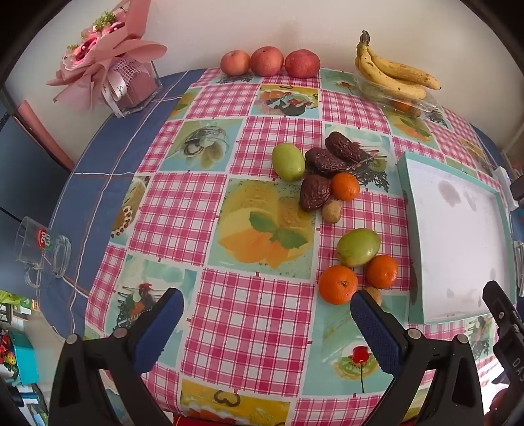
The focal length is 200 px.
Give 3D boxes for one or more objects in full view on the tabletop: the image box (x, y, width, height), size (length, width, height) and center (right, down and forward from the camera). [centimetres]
orange fruit: [365, 255, 33, 34]; [3.3, 3.3, 2.8]; [12.1, 6.0, 17.6] cm
orange fruit: [331, 172, 29, 29]; [3.2, 2.9, 2.7]; [9.6, -2.8, 22.1] cm
dried red date: [299, 174, 31, 37]; [3.8, 3.1, 2.7]; [5.8, -2.0, 22.0] cm
green jujube fruit: [272, 143, 33, 39]; [4.2, 3.6, 3.4]; [3.1, -5.6, 23.6] cm

